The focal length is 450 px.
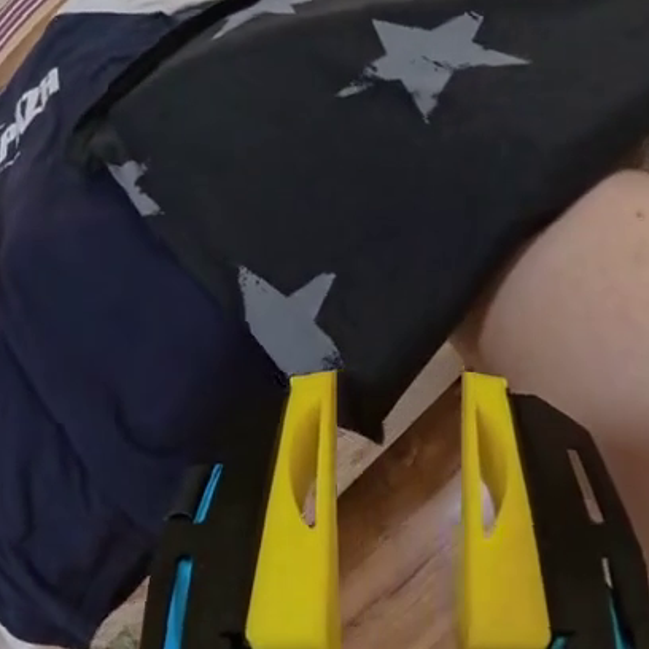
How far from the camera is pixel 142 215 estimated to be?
27.8 cm

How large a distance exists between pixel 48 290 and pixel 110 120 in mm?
130

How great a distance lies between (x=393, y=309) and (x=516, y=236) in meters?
0.063

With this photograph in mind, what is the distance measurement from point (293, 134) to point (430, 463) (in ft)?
1.820

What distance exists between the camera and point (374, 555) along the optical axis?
656 millimetres

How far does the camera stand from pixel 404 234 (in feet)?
0.653

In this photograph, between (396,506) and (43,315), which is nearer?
(43,315)

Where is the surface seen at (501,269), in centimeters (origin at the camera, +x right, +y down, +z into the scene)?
(7.5, -2.5, 18.2)

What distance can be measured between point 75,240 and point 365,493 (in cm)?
56.1

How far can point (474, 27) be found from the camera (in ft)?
0.656

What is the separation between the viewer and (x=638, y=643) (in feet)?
0.150

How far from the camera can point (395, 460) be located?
67.2 centimetres

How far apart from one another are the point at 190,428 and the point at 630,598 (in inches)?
9.40

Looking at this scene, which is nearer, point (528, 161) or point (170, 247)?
point (528, 161)

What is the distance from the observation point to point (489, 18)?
7.77 inches

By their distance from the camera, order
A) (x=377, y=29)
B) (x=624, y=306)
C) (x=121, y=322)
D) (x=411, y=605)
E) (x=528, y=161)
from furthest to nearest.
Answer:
(x=411, y=605) > (x=121, y=322) > (x=377, y=29) > (x=528, y=161) > (x=624, y=306)

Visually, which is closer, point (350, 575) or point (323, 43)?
point (323, 43)

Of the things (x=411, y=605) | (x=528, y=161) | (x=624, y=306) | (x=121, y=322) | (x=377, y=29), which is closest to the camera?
(x=624, y=306)

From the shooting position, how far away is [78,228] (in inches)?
11.41

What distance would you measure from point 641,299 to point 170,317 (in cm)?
23.4

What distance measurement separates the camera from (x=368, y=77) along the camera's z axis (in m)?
0.215

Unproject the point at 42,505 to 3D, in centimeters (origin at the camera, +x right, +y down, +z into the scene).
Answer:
(-20.4, 11.6, 26.9)

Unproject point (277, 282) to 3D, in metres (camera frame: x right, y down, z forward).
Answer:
(-0.024, -0.022, 0.229)
